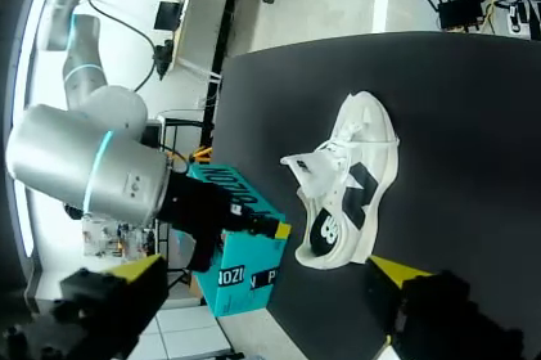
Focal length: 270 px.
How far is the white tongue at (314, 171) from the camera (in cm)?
36.8
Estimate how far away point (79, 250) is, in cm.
304.9
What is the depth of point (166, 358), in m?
2.246
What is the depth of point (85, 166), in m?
0.230
